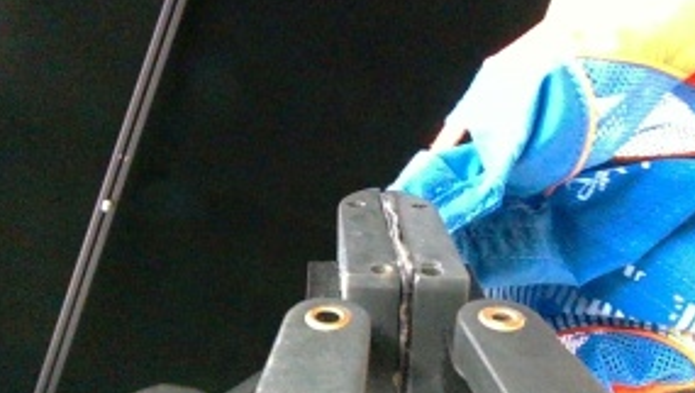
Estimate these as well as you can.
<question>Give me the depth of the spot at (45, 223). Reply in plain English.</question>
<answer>The spot at (45, 223) lies at roughly 102.4 cm from the camera.</answer>
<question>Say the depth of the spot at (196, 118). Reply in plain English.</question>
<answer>The z-distance from the camera to the spot at (196, 118) is 106.6 cm.</answer>
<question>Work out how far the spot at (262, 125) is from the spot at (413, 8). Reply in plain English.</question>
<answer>The real-world distance between the spot at (262, 125) and the spot at (413, 8) is approximately 41.0 cm.</answer>
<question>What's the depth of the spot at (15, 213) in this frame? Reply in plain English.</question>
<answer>From the lens, the spot at (15, 213) is about 100.6 cm away.</answer>
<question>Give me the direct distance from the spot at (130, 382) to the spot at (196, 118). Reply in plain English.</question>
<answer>The straight-line distance between the spot at (130, 382) and the spot at (196, 118) is 60.8 cm.</answer>
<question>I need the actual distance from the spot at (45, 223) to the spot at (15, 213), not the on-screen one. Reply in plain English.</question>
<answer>The vector from the spot at (45, 223) to the spot at (15, 213) has a length of 5.5 cm.</answer>
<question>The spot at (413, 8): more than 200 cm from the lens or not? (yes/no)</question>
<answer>No.</answer>
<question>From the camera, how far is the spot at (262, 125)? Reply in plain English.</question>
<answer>Relative to the camera, the spot at (262, 125) sits at a depth of 111.0 cm.</answer>
